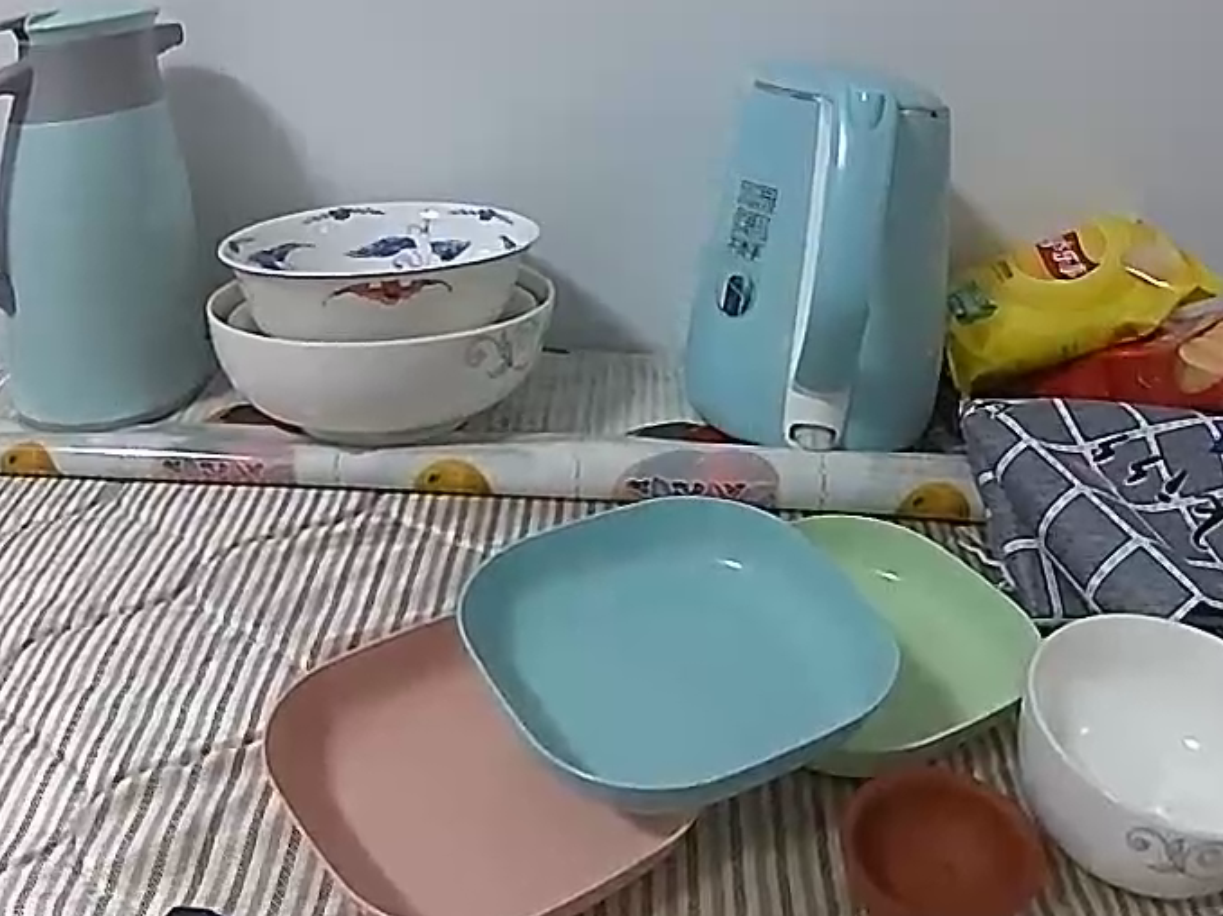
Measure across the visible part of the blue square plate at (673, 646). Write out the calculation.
Physical size ≈ 13.4 cm
Edge pixels: (517, 724), (835, 565)
Apparent size = √((835 − 517)² + (724 − 565)²) = 356 px
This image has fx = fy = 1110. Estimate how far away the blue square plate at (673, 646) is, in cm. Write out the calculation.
Depth = focal length × physical size / apparent size = 1110 × 13.4 / 356 = 41.8 cm
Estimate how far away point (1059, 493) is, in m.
0.498
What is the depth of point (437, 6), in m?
0.585
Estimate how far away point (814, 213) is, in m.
0.529
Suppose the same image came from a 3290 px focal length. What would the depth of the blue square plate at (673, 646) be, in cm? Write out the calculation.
Depth = focal length × physical size / apparent size = 3290 × 13.4 / 356 = 123.8 cm
